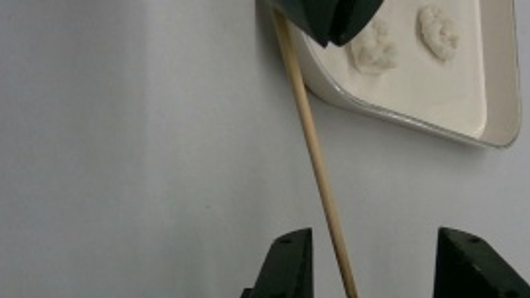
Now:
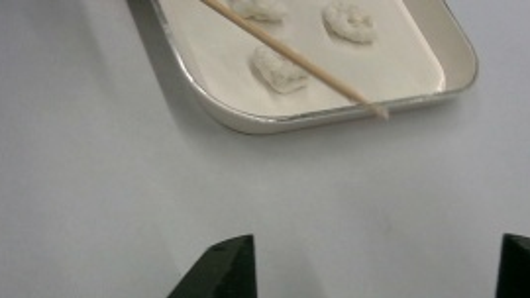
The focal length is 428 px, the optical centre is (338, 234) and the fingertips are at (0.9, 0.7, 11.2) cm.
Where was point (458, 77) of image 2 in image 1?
[497, 133]
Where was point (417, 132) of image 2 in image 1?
[446, 163]
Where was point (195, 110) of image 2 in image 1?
[274, 40]
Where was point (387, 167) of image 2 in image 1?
[413, 184]
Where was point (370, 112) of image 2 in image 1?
[423, 129]
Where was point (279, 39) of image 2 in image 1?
[376, 16]
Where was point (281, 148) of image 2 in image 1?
[339, 123]
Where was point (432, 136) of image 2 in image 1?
[456, 173]
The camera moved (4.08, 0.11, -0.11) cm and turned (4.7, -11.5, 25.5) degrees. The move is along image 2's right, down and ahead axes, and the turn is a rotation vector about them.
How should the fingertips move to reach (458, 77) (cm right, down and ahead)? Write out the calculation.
In image 1: (497, 133)
Lens distortion: small
Without the rotation = (497, 133) rotated by (-4.7, 11.5, -25.5) degrees = (538, 80)
Disparity in x = 538 − 458 = 80 px
Pixels from centre = 538 − 338 = 200 px
Depth = (focal length × move right − pixels from centre × move ahead) / disparity = (428 × 4.08 − 200 × (-0.11)) / 80 = (1746.24 − (-22)) / 80 = 1768.24 / 80 = 22.1 cm
Right of the camera = (x − centre x) × depth / focal length = (458 − 338) × 22.1 / 428 = 6.2 cm
Down from the camera = (y − centre y) × depth / focal length = (77 − 234) × 22.1 / 428 = -8.1 cm
Offset = (right, down, depth) − fingertips = (6.2, -8.1, 22.1) − (0.9, 0.7, 11.2) = (5.3, -8.8, 10.9) cm
Between the fingers? no
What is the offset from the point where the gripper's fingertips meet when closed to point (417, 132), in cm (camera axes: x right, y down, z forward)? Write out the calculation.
In image 1: (446, 163)
Lens distortion: small
Without the rotation = (446, 163) rotated by (-4.7, 11.5, -25.5) degrees = (501, 133)
Disparity in x = 501 − 417 = 84 px
Pixels from centre = 501 − 338 = 163 px
Depth = (focal length × move right − pixels from centre × move ahead) / disparity = (428 × 4.08 − 163 × (-0.11)) / 84 = (1746.24 − (-17.93)) / 84 = 1764.17 / 84 = 21.0 cm
Right of the camera = (x − centre x) × depth / focal length = (417 − 338) × 21.0 / 428 = 3.9 cm
Down from the camera = (y − centre y) × depth / focal length = (132 − 234) × 21.0 / 428 = -5.0 cm
Offset = (right, down, depth) − fingertips = (3.9, -5.0, 21.0) − (0.9, 0.7, 11.2) = (3.0, -5.7, 9.8) cm
Between the fingers? no
